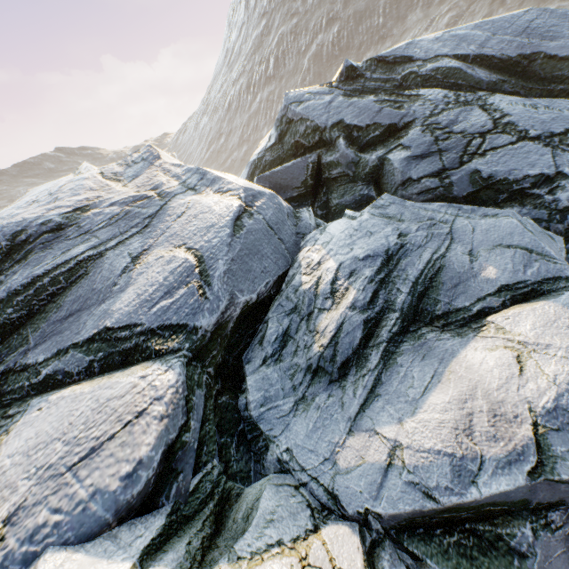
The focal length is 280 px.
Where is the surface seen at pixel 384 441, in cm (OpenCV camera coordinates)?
(139, 218, 395)

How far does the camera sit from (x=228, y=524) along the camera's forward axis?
3.92 m

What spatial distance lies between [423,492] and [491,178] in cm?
798

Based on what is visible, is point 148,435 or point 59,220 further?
point 59,220

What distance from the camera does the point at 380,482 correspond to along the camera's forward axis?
3.66 m

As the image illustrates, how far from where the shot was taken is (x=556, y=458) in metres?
3.03

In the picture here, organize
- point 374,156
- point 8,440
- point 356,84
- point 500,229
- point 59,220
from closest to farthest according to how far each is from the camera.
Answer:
point 8,440 → point 500,229 → point 59,220 → point 374,156 → point 356,84

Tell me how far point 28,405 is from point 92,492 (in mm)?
3093

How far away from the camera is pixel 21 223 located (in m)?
7.79

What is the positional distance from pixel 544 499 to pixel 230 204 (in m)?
7.41

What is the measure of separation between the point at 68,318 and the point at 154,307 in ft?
8.06

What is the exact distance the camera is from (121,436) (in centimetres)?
367

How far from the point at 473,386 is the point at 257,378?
3.71 metres

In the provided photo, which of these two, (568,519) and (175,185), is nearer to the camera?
(568,519)

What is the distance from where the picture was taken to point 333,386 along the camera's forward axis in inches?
196

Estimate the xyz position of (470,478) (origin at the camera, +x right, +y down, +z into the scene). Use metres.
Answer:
(2.10, 2.19, 3.20)

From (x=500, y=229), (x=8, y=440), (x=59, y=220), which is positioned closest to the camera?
(x=8, y=440)

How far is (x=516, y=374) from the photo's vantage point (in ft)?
12.2

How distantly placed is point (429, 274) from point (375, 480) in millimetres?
3679

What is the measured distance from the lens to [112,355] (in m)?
5.42

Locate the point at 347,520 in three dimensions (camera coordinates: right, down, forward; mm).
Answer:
(817, 3077, 3709)

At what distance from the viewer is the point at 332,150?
10711 millimetres
